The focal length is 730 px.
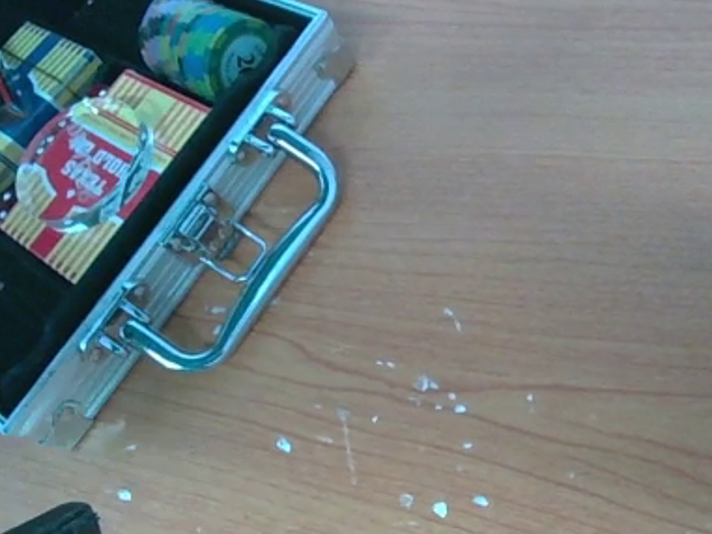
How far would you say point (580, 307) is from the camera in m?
0.241

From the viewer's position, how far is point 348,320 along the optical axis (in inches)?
10.90

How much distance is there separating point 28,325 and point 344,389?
0.453ft

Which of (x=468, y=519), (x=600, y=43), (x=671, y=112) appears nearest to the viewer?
(x=468, y=519)

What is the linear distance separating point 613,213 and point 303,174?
13.1cm

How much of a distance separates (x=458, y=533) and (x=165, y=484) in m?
0.115

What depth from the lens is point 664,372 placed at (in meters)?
0.220

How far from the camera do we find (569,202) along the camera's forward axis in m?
0.260

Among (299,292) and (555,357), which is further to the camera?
(299,292)

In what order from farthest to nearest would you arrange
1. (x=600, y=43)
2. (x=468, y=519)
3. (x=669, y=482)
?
1. (x=600, y=43)
2. (x=468, y=519)
3. (x=669, y=482)

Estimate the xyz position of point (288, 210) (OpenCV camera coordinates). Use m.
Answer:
(-0.027, -0.023, 0.311)

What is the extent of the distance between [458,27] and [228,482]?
0.688ft

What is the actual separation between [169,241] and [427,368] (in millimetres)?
112

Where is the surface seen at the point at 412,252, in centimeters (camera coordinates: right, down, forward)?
(2.2, -0.5, 27.8)

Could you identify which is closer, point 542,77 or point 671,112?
point 671,112

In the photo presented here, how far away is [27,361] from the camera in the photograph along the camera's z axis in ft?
0.928

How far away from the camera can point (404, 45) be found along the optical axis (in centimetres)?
32.7

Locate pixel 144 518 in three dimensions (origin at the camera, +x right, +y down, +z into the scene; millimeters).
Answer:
(-77, 93, 275)

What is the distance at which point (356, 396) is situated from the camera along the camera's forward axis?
261mm

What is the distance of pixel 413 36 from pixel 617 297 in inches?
6.16

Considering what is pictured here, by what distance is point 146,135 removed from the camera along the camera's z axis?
0.318 m

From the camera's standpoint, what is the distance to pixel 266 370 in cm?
28.2

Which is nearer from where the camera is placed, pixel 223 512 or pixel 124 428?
pixel 223 512
